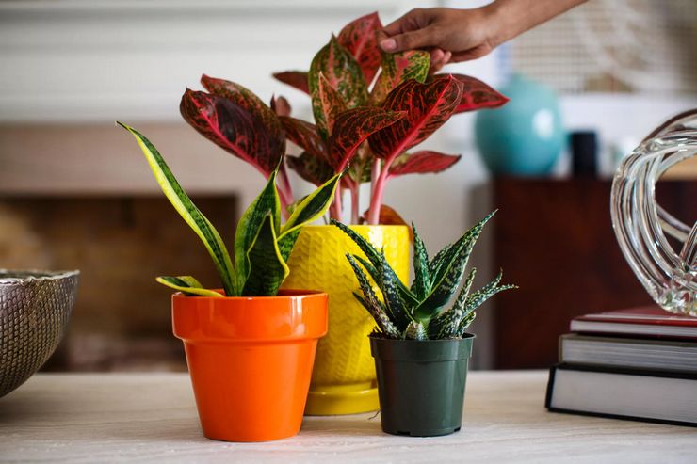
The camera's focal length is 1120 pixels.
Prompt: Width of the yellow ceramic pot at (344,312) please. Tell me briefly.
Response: In reality, the yellow ceramic pot at (344,312) is 13.1 centimetres wide.

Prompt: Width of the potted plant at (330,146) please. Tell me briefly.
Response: In reality, the potted plant at (330,146) is 29.7 centimetres wide.

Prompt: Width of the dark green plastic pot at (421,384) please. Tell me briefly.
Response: In reality, the dark green plastic pot at (421,384) is 9.3 centimetres wide.

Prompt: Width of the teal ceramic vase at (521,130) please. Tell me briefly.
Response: In reality, the teal ceramic vase at (521,130) is 21.3 centimetres wide.

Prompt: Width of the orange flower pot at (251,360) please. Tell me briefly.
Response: In reality, the orange flower pot at (251,360) is 13.9 centimetres wide.

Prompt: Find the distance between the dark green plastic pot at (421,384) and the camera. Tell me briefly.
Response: The dark green plastic pot at (421,384) appears at a camera distance of 108.7 centimetres.

